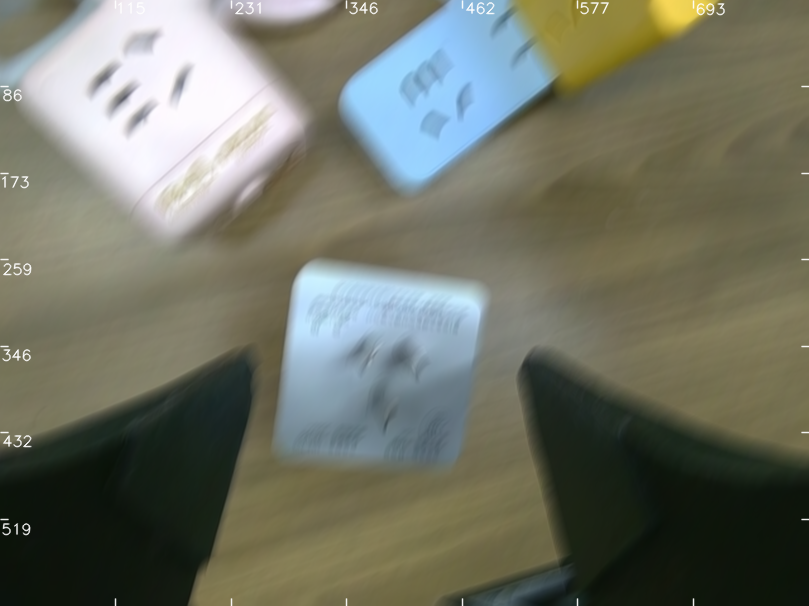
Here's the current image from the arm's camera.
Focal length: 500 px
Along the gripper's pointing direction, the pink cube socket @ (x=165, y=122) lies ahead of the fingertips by 4.1 centimetres.
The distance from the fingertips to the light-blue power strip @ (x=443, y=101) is 9.5 centimetres.
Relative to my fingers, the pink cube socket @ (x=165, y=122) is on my left.
